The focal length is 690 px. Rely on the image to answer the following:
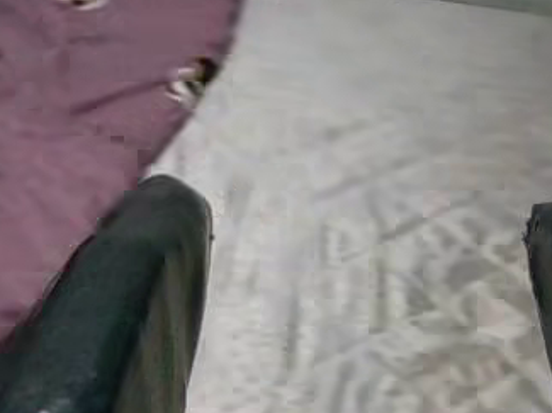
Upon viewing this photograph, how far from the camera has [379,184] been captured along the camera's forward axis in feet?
2.62

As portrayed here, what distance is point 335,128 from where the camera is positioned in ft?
2.93

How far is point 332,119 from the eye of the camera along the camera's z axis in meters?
0.91

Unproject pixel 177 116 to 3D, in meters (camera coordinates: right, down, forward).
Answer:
(-0.122, -0.113, 0.871)

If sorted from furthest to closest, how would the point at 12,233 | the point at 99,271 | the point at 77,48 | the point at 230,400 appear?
the point at 77,48 → the point at 12,233 → the point at 230,400 → the point at 99,271

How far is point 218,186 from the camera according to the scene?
2.542 feet

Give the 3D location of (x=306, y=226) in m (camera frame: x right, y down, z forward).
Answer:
(0.033, 0.021, 0.726)

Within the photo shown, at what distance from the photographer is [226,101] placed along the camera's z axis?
0.93m

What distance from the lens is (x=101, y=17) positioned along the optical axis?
1.03 m

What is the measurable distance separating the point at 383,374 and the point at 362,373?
1.7 centimetres

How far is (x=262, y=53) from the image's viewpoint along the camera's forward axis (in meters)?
1.05

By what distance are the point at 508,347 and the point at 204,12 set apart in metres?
0.72

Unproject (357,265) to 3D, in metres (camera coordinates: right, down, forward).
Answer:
(0.081, 0.059, 0.682)

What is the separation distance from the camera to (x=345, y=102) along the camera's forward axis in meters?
0.95

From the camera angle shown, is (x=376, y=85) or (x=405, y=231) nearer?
(x=405, y=231)

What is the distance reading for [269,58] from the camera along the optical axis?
1.04 meters

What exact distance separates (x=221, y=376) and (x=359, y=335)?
5.01 inches

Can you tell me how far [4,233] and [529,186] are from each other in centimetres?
58.0

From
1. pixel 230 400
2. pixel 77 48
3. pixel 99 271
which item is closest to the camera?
pixel 99 271

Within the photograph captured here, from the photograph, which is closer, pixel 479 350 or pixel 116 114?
pixel 479 350

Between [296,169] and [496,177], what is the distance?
0.24 metres

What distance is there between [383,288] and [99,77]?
0.47m

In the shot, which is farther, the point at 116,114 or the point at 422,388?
the point at 116,114
